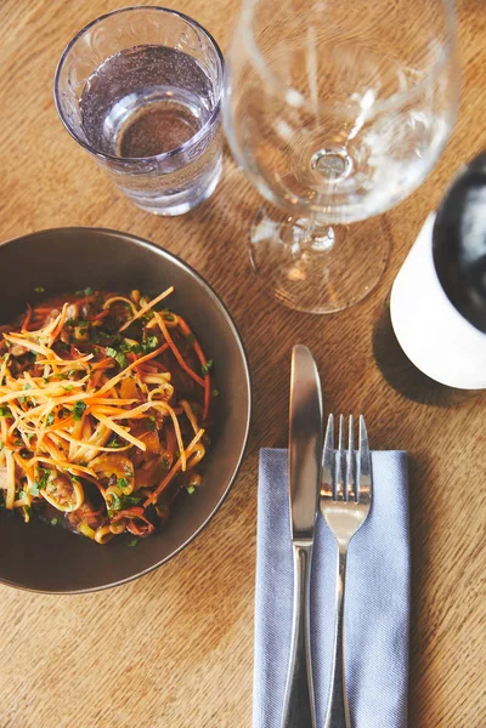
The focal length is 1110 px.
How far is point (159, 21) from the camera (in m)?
0.585
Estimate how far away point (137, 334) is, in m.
0.577
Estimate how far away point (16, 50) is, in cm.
62.3
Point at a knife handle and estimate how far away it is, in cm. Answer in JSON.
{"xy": [299, 646], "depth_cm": 55.2}
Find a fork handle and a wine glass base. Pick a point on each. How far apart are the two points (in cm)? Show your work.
Fork handle: pixel (339, 653), depth ≈ 55.2 cm
Wine glass base: pixel (317, 261), depth ≈ 61.4 cm
Difference in the image plane ≈ 20.0 cm
Depth difference = 61.4 − 55.2 = 6.2 cm
Distance = √(difference in the image plane² + depth difference²) = √(20.0² + 6.2²) = 20.9 cm
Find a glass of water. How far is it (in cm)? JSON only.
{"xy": [147, 103], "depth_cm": 61.0}
